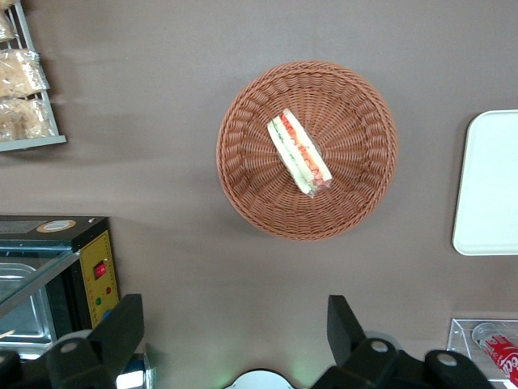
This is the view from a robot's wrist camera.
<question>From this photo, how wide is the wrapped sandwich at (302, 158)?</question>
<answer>Approx. 5.2 cm</answer>
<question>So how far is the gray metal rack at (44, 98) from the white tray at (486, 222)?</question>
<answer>Approx. 82.7 cm</answer>
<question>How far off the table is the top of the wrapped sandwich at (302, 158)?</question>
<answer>Approx. 13.0 cm</answer>
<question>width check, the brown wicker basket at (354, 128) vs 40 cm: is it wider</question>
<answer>No</answer>
